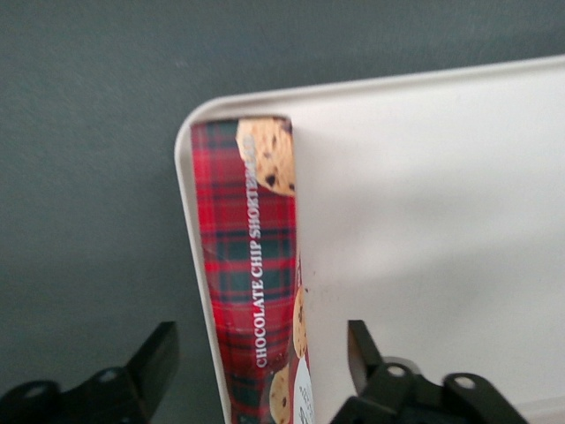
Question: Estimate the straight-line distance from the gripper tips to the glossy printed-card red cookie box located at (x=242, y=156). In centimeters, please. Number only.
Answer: 8.2

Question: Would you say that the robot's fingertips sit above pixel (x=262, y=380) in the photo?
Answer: yes

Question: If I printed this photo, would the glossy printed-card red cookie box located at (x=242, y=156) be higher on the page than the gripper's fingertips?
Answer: yes

